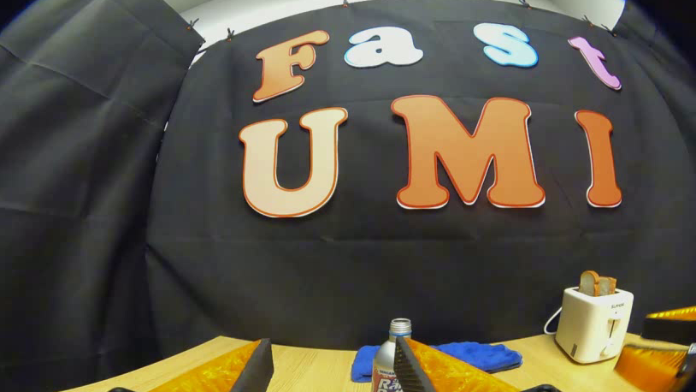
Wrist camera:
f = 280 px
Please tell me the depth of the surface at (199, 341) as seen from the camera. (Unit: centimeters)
60.6
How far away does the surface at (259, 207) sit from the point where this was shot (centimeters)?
68.2
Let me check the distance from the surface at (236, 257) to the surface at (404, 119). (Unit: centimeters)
59.8
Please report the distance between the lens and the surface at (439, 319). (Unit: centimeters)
56.6
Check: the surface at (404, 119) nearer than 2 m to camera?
yep
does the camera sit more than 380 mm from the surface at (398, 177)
yep
